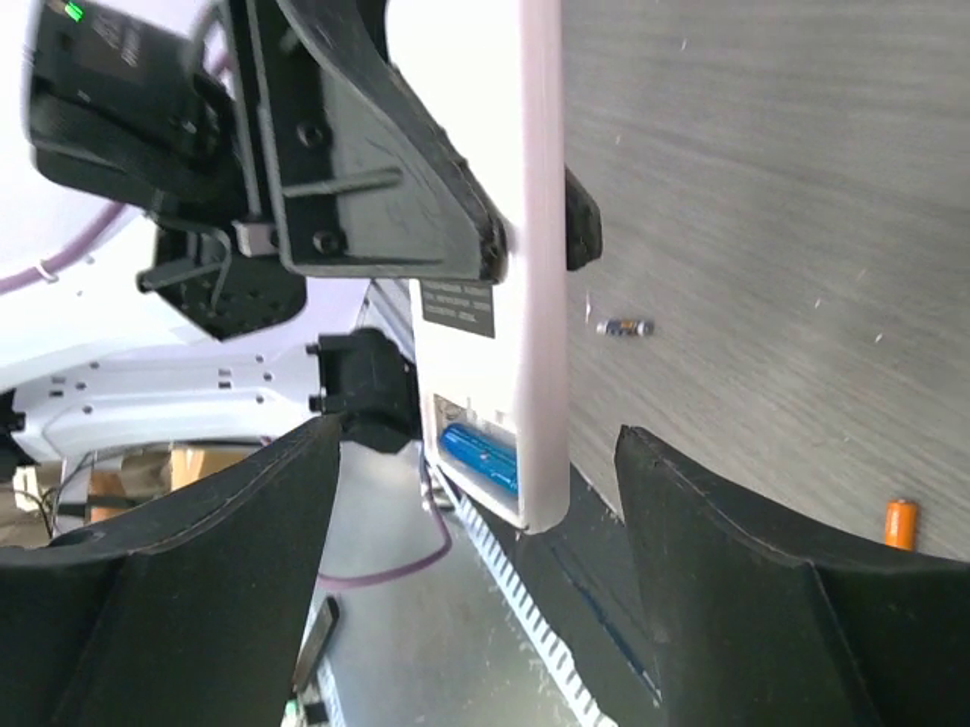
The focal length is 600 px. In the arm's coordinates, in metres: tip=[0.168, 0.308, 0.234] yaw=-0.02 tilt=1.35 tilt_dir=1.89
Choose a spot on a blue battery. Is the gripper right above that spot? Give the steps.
Blue battery: at (481, 456)
Spot straight below the gripper: (489, 436)
Gap right in the image ≈ -0.008 m
Gap up in the image ≈ -0.004 m
Image right, in the arm's axes = (cos(yaw), sin(yaw)) = (cos(-0.02), sin(-0.02)) = (1.000, -0.020)
Image up, in the arm's axes = (-sin(yaw), cos(yaw)) = (0.020, 1.000)
Move = gap right × image right + gap up × image up = -0.008 × (1.000, -0.020) + (-0.004) × (0.020, 1.000) = (-0.008, -0.004) m
Target = tip + move = (0.168, 0.308) + (-0.008, -0.004) = (0.160, 0.304) m
Length of the move = √((-0.008)² + (-0.004)²) = 0.009 m
Lined up (within 0.02 m)? 0.009 < 0.02, so yes
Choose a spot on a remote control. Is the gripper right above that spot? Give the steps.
Remote control: at (540, 333)
Spot straight below the gripper: (489, 436)
Gap right in the image ≈ 0.031 m
Gap up in the image ≈ 0.017 m
Image right, in the arm's axes = (cos(yaw), sin(yaw)) = (cos(-0.02), sin(-0.02)) = (1.000, -0.020)
Image up, in the arm's axes = (-sin(yaw), cos(yaw)) = (0.020, 1.000)
Move = gap right × image right + gap up × image up = 0.031 × (1.000, -0.020) + 0.017 × (0.020, 1.000) = (0.031, 0.016) m
Target = tip + move = (0.168, 0.308) + (0.031, 0.016) = (0.199, 0.324) m
Length of the move = √(0.031² + 0.016²) = 0.035 m
Lined up (within 0.02 m)? 0.035 ≥ 0.02, so no
